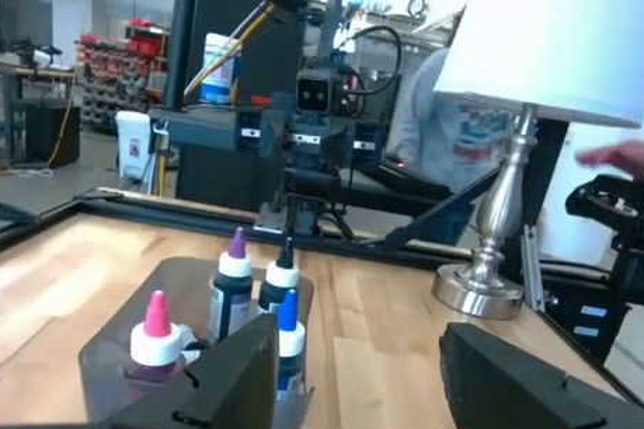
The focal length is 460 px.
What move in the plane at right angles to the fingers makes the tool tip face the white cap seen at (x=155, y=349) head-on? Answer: Left by 11 cm, down by 8 cm.
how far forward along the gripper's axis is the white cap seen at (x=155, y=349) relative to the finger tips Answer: About 13 cm.
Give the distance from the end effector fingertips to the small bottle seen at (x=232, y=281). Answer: About 29 cm.
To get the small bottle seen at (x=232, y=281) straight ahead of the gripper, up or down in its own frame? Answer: Down.
